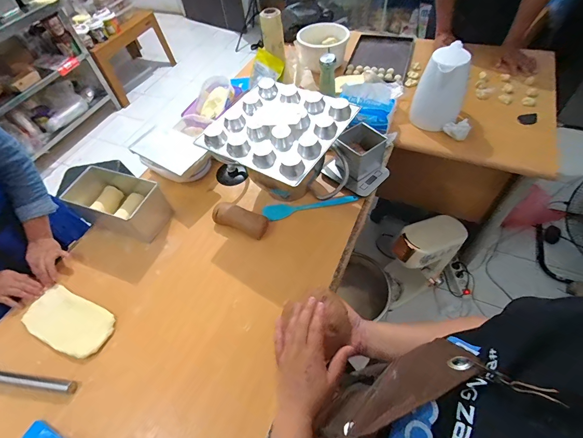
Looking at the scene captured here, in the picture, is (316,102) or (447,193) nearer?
(316,102)

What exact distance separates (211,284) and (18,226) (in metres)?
0.524

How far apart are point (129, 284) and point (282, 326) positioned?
1.675 ft

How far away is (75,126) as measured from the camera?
2183 mm

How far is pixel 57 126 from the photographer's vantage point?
6.773 feet

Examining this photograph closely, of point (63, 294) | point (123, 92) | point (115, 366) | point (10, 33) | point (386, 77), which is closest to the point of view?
point (115, 366)

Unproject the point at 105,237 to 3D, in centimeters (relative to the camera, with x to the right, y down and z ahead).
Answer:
(-52.1, 5.2, 86.3)

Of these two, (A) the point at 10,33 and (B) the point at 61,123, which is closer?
(A) the point at 10,33

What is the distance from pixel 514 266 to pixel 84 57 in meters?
2.821

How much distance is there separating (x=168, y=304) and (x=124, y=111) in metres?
2.215

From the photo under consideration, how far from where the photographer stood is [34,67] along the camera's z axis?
1928 millimetres

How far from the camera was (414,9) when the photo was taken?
2334 millimetres

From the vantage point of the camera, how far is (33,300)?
2.546 feet

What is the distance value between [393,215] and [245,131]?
1.114 metres

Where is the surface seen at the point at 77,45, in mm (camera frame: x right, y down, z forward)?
(-1372, -1107, 1970)

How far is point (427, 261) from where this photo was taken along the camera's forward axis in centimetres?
109.2

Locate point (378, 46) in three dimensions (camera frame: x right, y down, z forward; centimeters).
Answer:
(39.1, -77.6, 138.5)

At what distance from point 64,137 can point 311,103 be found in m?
2.155

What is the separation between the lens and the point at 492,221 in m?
1.552

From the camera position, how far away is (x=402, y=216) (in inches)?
63.71

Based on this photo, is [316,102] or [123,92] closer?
[316,102]

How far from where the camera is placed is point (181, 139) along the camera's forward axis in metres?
0.928

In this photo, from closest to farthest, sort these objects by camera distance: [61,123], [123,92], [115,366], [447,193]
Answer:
[115,366], [447,193], [61,123], [123,92]
